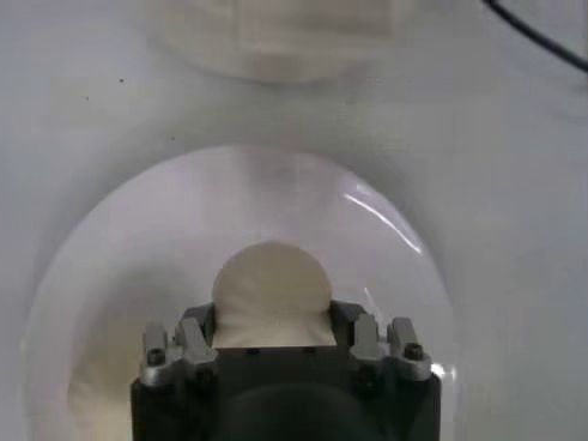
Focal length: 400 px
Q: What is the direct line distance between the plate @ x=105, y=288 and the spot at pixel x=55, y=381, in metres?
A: About 0.071m, straight-line.
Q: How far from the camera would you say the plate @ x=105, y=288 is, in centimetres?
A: Maybe 27.8cm.
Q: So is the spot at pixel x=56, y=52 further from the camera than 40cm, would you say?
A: no
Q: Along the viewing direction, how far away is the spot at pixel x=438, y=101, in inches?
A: I'd say 14.5in.
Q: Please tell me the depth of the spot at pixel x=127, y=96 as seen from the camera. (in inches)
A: The camera is 12.1in from the spot at pixel x=127, y=96.
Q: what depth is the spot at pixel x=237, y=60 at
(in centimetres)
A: Roughly 32.4cm.
